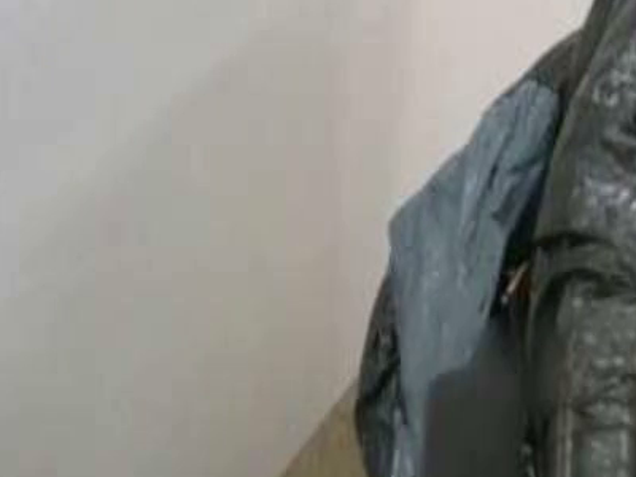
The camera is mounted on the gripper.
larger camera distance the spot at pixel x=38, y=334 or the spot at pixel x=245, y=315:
The spot at pixel x=245, y=315.
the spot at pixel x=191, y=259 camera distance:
387 mm.
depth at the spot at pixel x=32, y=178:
326 mm.
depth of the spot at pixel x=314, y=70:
404 mm.
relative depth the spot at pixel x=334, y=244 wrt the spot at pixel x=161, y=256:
76 mm.
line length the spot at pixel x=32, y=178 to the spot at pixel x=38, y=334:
51 mm.
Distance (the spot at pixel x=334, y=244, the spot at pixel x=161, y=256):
110 mm.
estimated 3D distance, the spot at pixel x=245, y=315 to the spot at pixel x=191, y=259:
47 mm.
